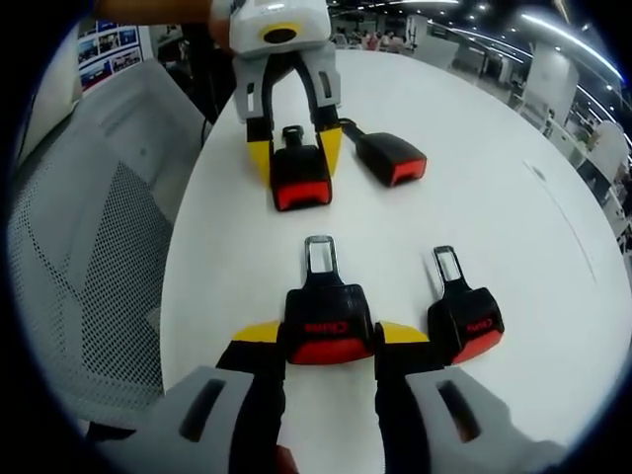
depth of the spot at (x=366, y=167) 9.1 in
depth from camera for the spot at (x=419, y=299) 5.5 in
Say the depth of the spot at (x=218, y=166). 9.4 in
Depth comparison between the spot at (x=204, y=192) and the spot at (x=288, y=105): which is farther? the spot at (x=288, y=105)
Could you estimate how far the spot at (x=434, y=178) is from the camera? 8.9 in
Say the depth of the spot at (x=185, y=115). 10.6 in
How far is the spot at (x=366, y=167) away from the spot at (x=434, y=178)? 3.5 in
